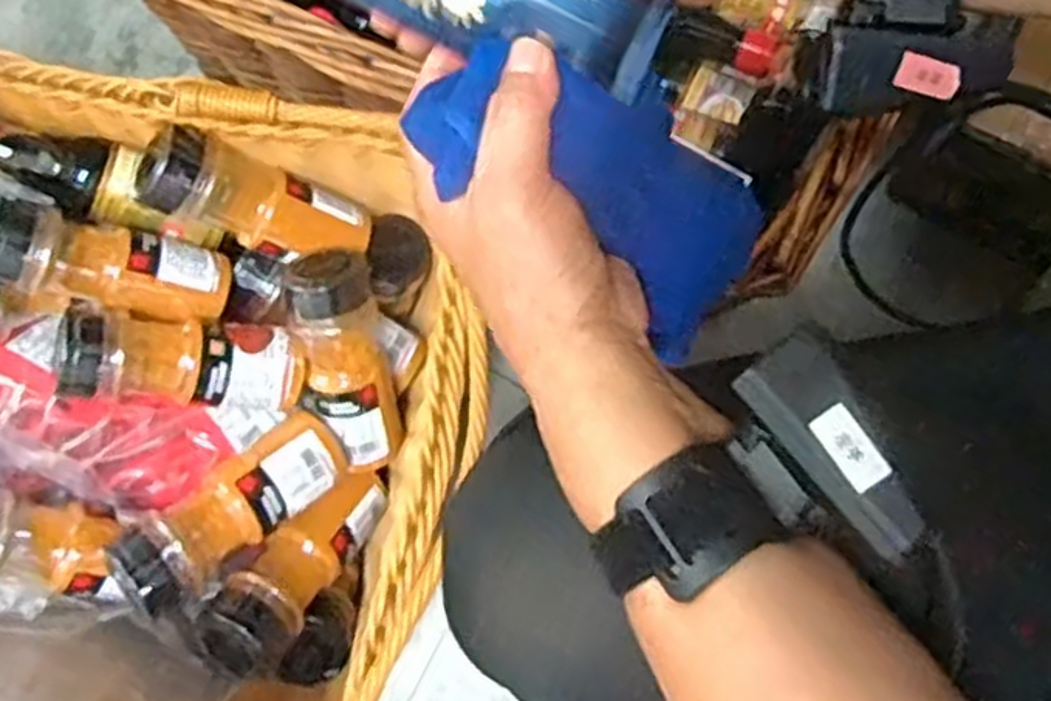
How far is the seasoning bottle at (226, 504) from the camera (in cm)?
53.9
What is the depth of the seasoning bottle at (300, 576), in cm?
56.2
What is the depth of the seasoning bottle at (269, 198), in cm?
57.5
